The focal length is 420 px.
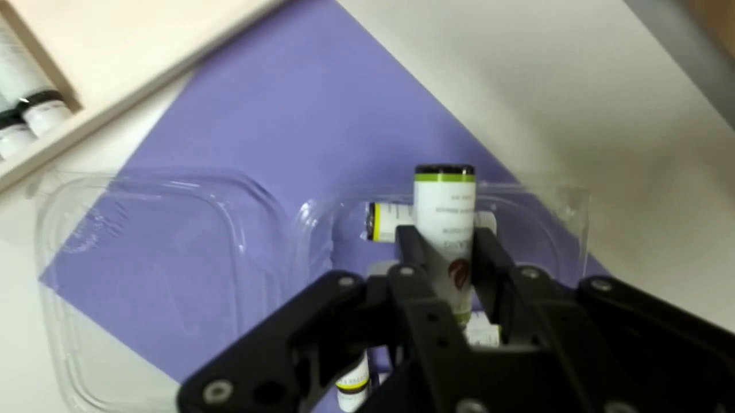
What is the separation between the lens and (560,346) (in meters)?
0.089

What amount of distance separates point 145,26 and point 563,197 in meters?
0.275

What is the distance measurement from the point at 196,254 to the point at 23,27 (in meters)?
0.162

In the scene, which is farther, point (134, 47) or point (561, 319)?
point (134, 47)

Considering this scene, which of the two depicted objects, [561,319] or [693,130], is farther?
[693,130]

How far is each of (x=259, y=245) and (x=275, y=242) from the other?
0.011m

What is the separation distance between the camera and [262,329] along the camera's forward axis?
0.099 metres

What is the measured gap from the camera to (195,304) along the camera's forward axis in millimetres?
281

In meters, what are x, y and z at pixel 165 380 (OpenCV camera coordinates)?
(-0.142, 0.119, 0.292)

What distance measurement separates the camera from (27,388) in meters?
0.291

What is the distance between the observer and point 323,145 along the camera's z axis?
26.2 cm

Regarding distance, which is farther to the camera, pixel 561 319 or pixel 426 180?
pixel 426 180

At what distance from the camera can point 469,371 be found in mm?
78

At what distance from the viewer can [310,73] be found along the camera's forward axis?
0.252 m

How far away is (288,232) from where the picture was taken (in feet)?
0.893

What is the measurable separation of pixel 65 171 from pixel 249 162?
0.370 feet

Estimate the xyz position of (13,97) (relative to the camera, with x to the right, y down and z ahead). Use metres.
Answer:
(-0.193, -0.060, 0.228)

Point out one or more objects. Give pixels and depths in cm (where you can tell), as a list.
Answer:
- bottle [445,212]: 15.8 cm
- clear container [565,210]
